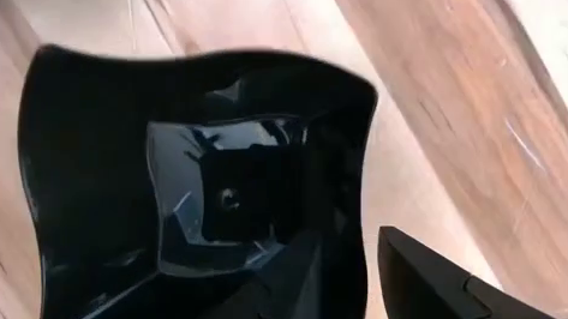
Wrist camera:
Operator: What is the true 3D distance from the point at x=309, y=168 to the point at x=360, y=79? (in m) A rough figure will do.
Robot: 0.03 meters
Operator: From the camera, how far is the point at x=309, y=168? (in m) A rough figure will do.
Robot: 0.11 meters
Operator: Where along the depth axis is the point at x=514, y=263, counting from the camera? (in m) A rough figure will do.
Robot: 0.12 meters
